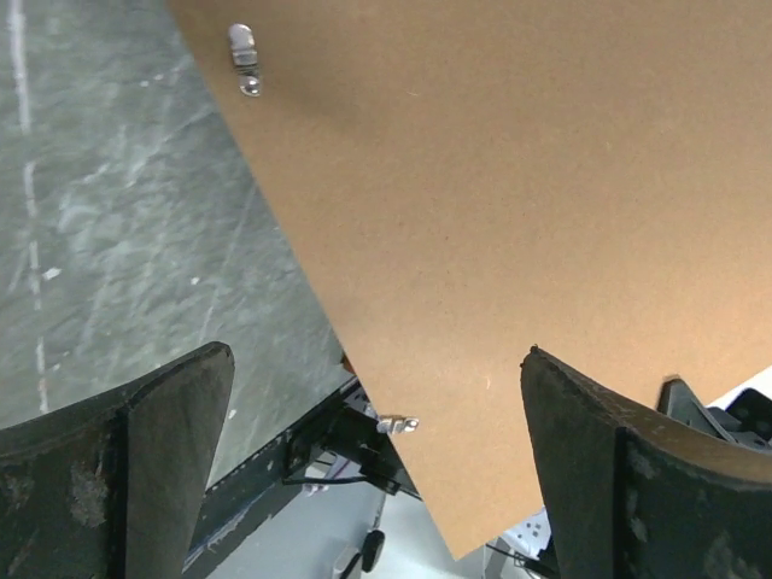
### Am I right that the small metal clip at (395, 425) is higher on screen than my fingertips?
No

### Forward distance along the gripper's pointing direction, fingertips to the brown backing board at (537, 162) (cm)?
11.4

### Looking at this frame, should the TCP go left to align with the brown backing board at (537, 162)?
No

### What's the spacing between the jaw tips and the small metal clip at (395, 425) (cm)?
12.3

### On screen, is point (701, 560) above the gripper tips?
No

